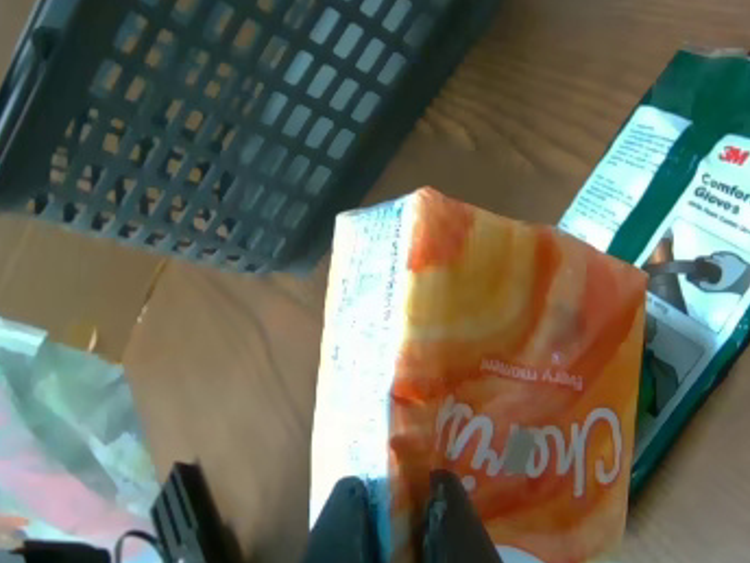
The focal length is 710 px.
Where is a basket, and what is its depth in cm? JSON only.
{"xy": [260, 18], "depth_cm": 48.7}
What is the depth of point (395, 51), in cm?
54.3
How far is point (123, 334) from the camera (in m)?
1.006
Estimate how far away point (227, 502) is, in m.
0.629
